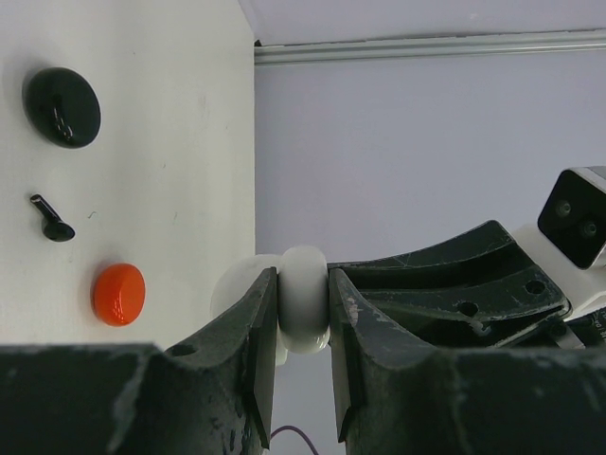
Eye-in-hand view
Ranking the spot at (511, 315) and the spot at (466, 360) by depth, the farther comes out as the spot at (511, 315).
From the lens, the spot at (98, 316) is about 28 cm away.
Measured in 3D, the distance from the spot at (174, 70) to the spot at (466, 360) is 45 cm.
